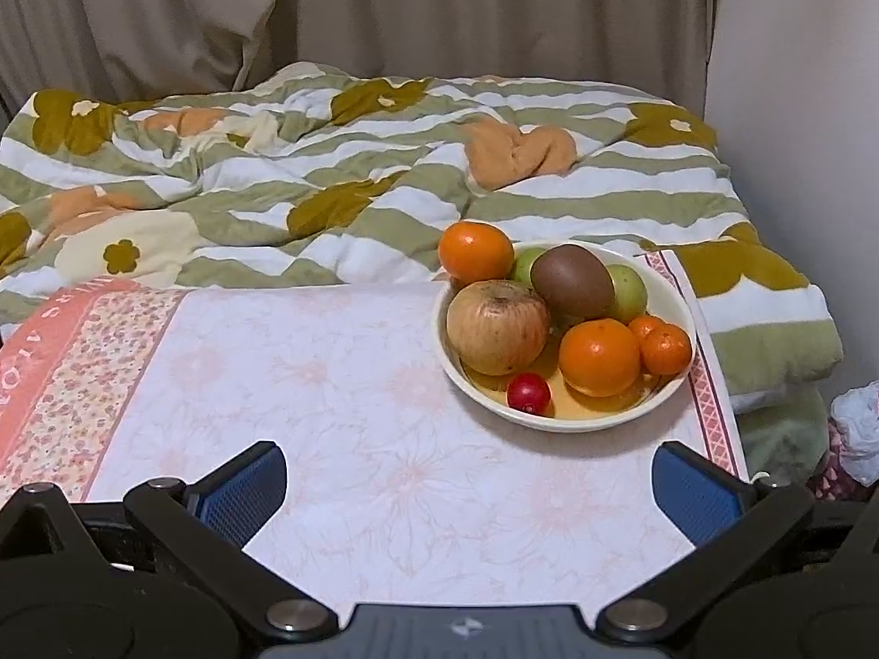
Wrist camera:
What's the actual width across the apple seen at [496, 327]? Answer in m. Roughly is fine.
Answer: 0.07 m
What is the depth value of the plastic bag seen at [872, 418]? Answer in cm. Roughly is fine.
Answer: 66 cm
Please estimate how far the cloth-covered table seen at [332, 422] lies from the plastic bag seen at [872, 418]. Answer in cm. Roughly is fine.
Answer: 73 cm
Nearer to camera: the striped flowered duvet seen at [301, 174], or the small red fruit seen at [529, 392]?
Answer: the small red fruit
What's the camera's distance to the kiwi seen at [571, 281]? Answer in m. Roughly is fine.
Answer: 0.39 m
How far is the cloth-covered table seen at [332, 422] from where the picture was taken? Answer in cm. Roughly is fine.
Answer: 40 cm
